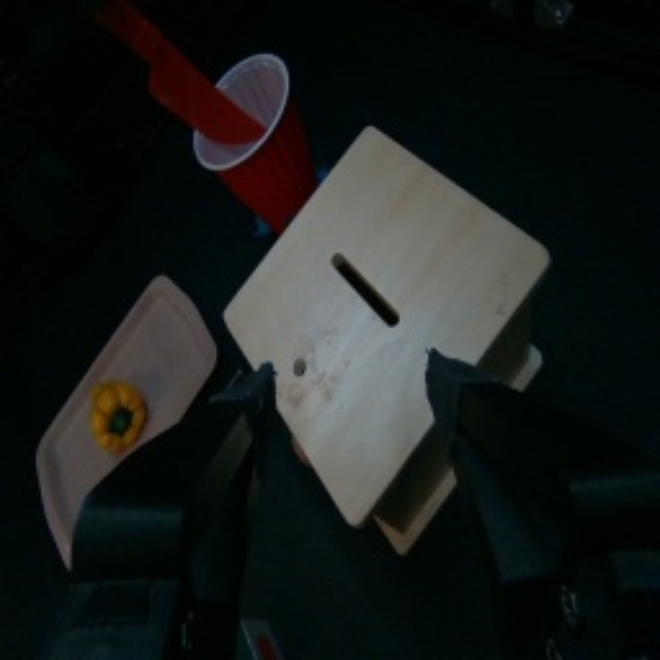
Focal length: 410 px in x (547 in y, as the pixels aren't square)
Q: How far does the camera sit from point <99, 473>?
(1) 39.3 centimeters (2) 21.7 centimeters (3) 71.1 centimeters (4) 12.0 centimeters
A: (1)
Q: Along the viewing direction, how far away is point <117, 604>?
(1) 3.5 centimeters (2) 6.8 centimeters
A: (2)
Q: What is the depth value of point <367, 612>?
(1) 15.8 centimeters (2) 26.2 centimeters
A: (2)
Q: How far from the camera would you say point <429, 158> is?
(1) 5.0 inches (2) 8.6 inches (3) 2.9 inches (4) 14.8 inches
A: (4)
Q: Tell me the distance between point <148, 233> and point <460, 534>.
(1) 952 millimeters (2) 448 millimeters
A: (2)
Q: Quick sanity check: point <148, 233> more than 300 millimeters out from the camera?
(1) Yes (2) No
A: (1)
